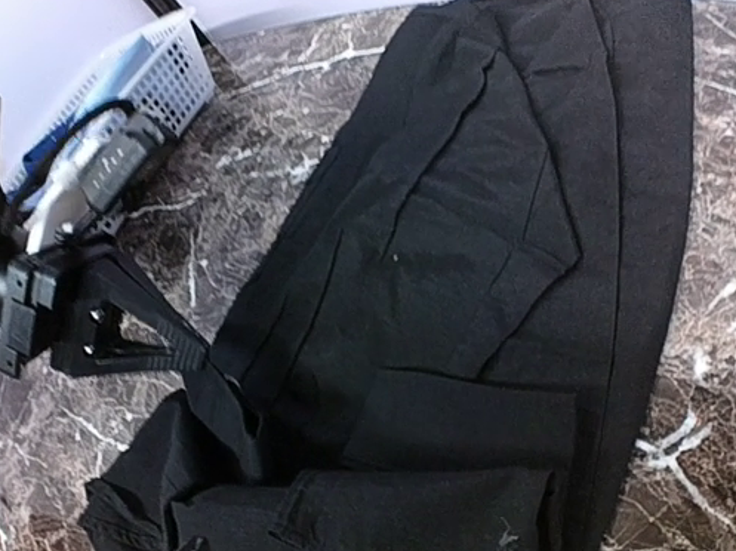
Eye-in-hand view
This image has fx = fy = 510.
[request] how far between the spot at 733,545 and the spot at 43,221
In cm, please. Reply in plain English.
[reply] Taking depth into account, the spot at 733,545 and the spot at 43,221 are 36.6cm apart.
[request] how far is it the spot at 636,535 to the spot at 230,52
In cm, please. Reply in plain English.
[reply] A string stretched from the spot at 636,535 to the spot at 230,52 would measure 69.8cm.
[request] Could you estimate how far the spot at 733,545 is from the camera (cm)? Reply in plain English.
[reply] The spot at 733,545 appears at a camera distance of 15.4cm.
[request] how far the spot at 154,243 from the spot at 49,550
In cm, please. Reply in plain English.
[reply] The Euclidean distance from the spot at 154,243 to the spot at 49,550 measures 29.9cm.
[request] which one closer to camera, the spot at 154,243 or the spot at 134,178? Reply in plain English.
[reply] When the spot at 154,243 and the spot at 134,178 are compared by distance to the camera, the closer is the spot at 134,178.
